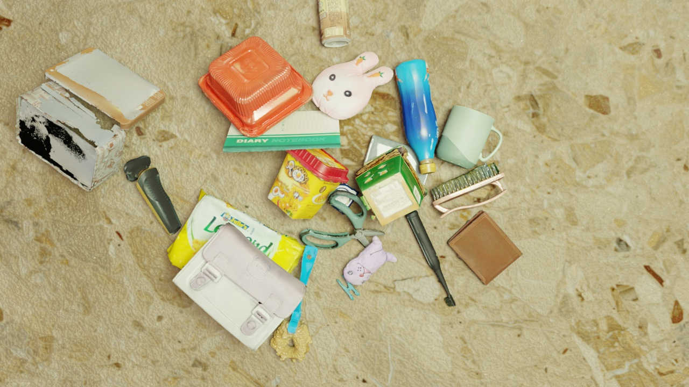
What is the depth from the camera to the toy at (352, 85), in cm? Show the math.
Opposite edges: (376, 54), (321, 111)
Real size across the view: about 15.4 cm
Apparent size = sqrt((376 - 321)^2 + (111 - 54)^2) = 79 px
Focal length: about 490 px
Depth = focal length * real size / apparent size = 490 * 15.4 / 79 = 95.5 cm
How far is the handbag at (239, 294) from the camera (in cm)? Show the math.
Opposite edges: (198, 250), (282, 321)
Real size across the view: about 20.1 cm
Apparent size = sqrt((282 - 198)^2 + (321 - 250)^2) = 110 px
Depth = focal length * real size / apparent size = 490 * 20.1 / 110 = 89.5 cm
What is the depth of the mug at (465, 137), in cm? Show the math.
Opposite edges: (444, 126), (499, 147)
Real size across the view: about 11.4 cm
Apparent size = sqrt((499 - 444)^2 + (147 - 126)^2) = 59 px
Depth = focal length * real size / apparent size = 490 * 11.4 / 59 = 94.7 cm
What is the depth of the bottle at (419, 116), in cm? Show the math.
Opposite edges: (409, 60), (429, 173)
Real size across the view: about 22.1 cm
Apparent size = sqrt((429 - 409)^2 + (173 - 60)^2) = 115 px
Depth = focal length * real size / apparent size = 490 * 22.1 / 115 = 94.2 cm
